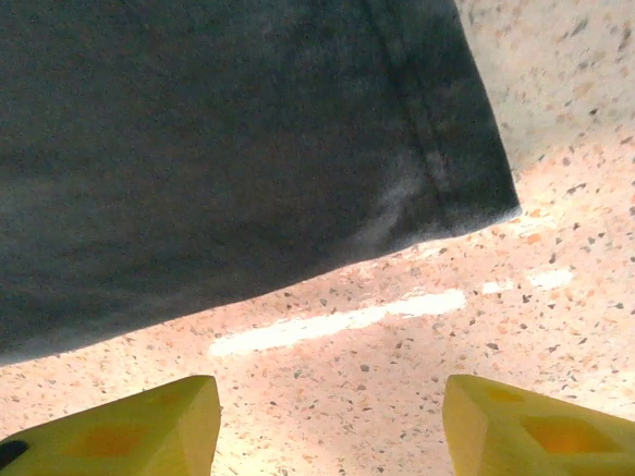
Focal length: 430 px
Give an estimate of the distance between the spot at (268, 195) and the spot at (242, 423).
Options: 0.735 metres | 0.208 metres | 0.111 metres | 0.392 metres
0.111 metres
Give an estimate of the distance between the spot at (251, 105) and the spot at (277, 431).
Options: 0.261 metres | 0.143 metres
0.143 metres
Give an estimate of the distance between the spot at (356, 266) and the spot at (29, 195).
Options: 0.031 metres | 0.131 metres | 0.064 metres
0.131 metres
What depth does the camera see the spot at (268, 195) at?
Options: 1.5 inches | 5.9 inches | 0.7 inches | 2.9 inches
5.9 inches
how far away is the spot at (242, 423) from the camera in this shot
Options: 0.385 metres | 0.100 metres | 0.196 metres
0.196 metres
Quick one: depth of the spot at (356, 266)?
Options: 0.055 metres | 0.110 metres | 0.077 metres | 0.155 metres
0.155 metres
